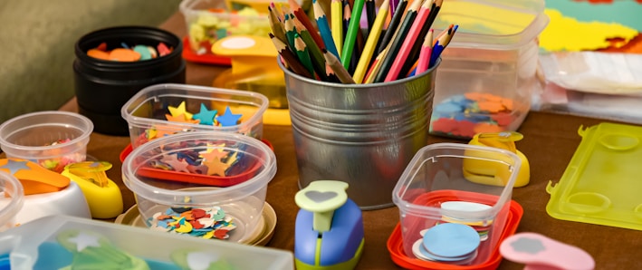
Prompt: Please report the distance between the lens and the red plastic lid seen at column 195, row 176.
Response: around 110.3 centimetres

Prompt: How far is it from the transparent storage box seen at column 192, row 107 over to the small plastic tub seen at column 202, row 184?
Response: around 11.5 centimetres

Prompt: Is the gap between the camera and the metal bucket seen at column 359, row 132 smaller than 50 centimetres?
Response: no

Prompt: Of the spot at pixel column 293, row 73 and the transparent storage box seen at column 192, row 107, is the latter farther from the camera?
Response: yes

